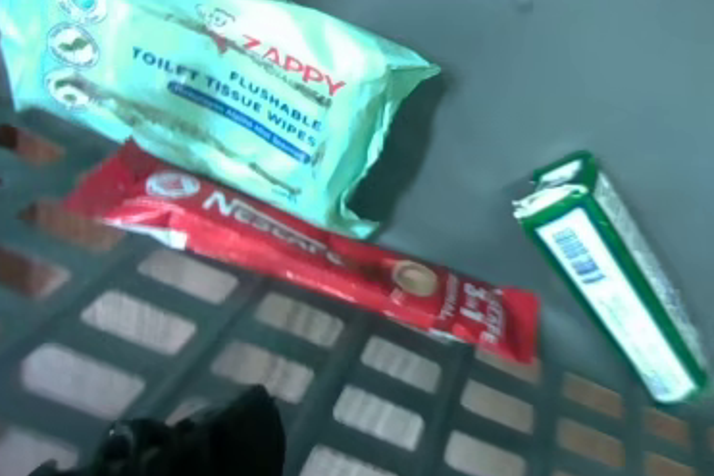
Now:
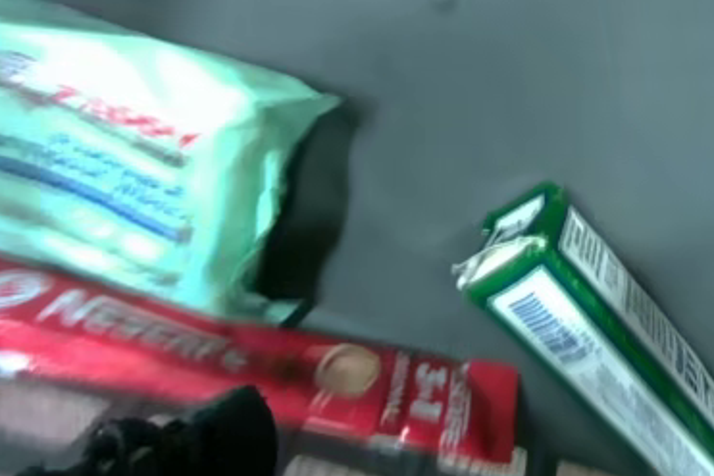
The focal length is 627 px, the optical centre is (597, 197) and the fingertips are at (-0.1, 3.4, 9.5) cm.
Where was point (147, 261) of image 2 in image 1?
[279, 175]
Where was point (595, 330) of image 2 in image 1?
[613, 261]
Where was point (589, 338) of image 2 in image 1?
[608, 267]
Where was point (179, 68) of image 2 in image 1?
[337, 34]
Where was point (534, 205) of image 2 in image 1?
[573, 165]
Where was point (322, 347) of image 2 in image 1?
[392, 260]
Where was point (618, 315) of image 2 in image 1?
[630, 252]
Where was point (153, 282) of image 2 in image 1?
[276, 193]
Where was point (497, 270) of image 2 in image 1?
[547, 207]
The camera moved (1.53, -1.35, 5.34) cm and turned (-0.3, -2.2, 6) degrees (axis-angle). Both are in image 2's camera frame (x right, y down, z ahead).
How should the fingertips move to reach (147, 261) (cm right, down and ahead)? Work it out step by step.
In image 1: (279, 175)
Lens distortion: small
With the camera's turn undone = (279, 175) rotated by (0.3, 2.2, -6) degrees = (308, 204)
Shift in x = 308 - 147 = 161 px
Pixels from centre = 308 - 597 = -289 px
Depth = (focal length * move right - pixels from centre * move ahead) / shift = (627 * 1.53 - (-289) * 5.34) / 161 = (959.31 - (-1543.26)) / 161 = 2502.57 / 161 = 15.5 cm
Right of the camera ≈ -11.3 cm
Down from the camera ≈ 1.6 cm
From the fingertips = (right, down, depth) - fingertips = (-11.3, 1.6, 15.5) - (-0.1, 3.4, 9.5) = (-11.2, -1.8, 6.0) cm
Between the fingers? no
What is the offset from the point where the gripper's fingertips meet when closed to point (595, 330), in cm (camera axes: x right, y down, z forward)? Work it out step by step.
In image 1: (613, 261)
Lens distortion: small
With the camera's turn undone = (613, 261) rotated by (0.3, 2.2, -6) degrees = (644, 255)
Shift in y = 255 - 330 = -75 px
Pixels from centre = 255 - 197 = 58 px
Depth = (focal length * move down - pixels from centre * move ahead) / shift = (627 * (-1.35) - 58 * 5.34) / (-75) = (-846.45 - 309.72) / (-75) = -1156.17 / (-75) = 15.4 cm
Right of the camera = (x - centre x) * depth / focal length = (595 - 597) * 15.4 / 627 = 0.0 cm
Down from the camera = (y - centre y) * depth / focal length = (330 - 197) * 15.4 / 627 = 3.3 cm
From the fingertips = (right, down, depth) - fingertips = (0.0, 3.3, 15.4) - (-0.1, 3.4, 9.5) = (0.1, -0.1, 5.9) cm
Between the fingers? no
